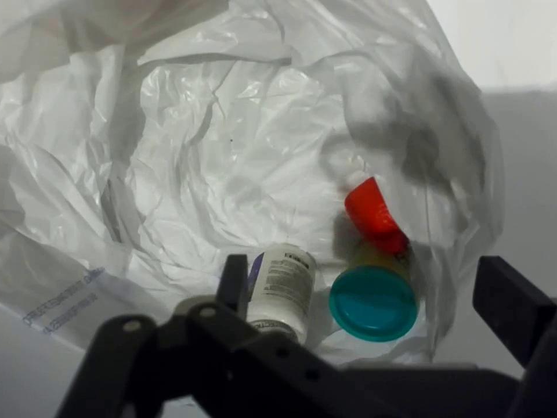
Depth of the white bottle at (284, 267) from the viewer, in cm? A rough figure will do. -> 29 cm
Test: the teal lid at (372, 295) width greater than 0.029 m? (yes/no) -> Yes
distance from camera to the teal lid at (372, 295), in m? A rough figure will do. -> 0.25 m
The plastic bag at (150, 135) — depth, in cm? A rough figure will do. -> 29 cm
